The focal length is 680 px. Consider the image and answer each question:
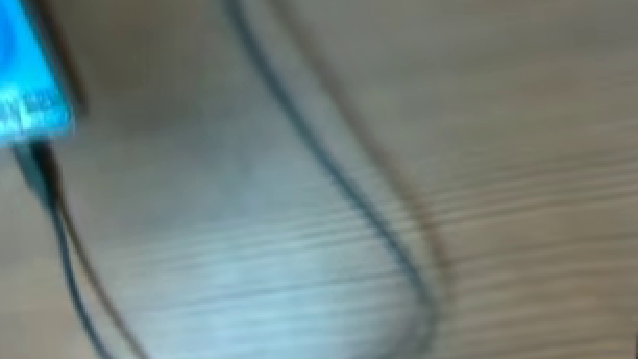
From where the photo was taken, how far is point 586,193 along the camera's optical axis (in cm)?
24.2

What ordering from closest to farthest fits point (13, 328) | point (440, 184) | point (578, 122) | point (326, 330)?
point (578, 122) → point (440, 184) → point (326, 330) → point (13, 328)

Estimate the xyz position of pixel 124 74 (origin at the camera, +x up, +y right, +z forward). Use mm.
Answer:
(42, -77, 266)

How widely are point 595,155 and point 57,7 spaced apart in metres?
0.21

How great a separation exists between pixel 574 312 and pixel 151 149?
0.18m

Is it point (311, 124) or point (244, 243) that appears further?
point (244, 243)

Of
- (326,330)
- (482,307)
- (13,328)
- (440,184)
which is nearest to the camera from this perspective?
(440,184)

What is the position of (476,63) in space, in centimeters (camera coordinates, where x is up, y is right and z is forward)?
(4.0, 5.4, 23.0)

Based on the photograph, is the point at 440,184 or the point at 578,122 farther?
the point at 440,184

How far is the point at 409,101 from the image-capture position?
242mm

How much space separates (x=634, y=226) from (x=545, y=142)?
45 mm

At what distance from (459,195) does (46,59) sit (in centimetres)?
17.0

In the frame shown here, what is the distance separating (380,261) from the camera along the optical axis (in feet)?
0.91

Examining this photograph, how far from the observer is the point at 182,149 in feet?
0.91

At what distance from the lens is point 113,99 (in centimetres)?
27.3

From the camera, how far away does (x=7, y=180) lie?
307 millimetres

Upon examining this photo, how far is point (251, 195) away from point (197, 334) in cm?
8.4

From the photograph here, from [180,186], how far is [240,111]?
0.05 m

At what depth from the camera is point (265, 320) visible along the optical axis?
30.7 cm

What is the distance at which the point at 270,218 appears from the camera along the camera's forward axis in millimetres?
281

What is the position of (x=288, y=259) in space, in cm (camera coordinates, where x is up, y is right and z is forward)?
(-3.3, -1.3, 28.9)

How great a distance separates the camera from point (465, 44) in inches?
8.96

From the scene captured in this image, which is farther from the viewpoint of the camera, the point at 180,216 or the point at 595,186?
the point at 180,216
